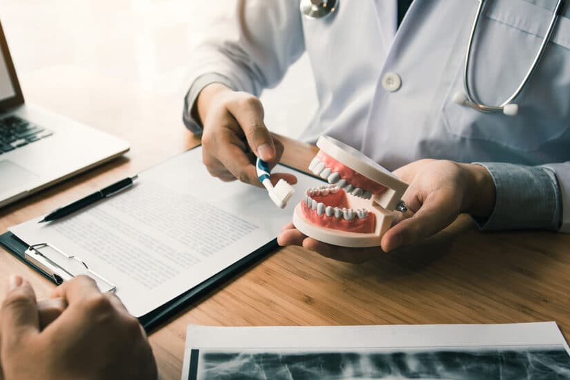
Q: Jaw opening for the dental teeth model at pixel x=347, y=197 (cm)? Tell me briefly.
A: Just about 7.6 centimetres.
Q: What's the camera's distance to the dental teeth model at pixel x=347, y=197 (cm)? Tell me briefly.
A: I'd say 53.6 centimetres.
